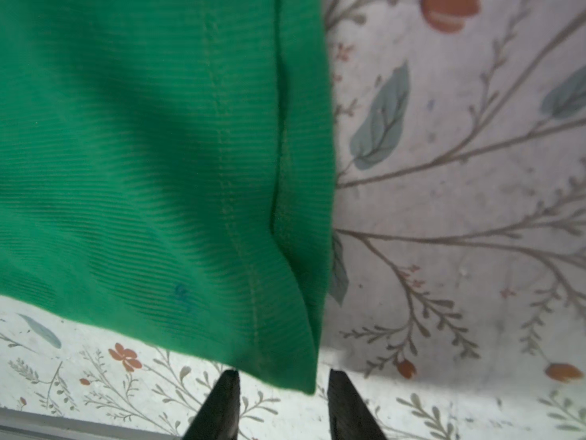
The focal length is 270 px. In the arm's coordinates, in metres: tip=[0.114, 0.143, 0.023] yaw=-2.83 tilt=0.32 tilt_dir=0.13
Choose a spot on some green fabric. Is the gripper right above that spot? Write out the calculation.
Green fabric: at (120, 164)
Spot straight below the gripper: (281, 386)
Offset right in the picture ≈ -0.047 m
Offset up in the picture ≈ 0.071 m
Picture right, in the arm's axes = (cos(yaw), sin(yaw)) = (cos(-2.83), sin(-2.83)) = (-0.952, -0.307)
Picture up, in the arm's axes = (-sin(yaw), cos(yaw)) = (0.307, -0.952)
Move = offset right × picture right + offset up × picture up = -0.047 × (-0.952, -0.307) + 0.071 × (0.307, -0.952) = (0.067, -0.053) m
Target = tip + move = (0.114, 0.143) + (0.067, -0.053) = (0.181, 0.090) m
Distance to move = √(0.067² + (-0.053)²) = 0.085 m
Lined up (within 0.02 m)? 0.085 ≥ 0.02, so no
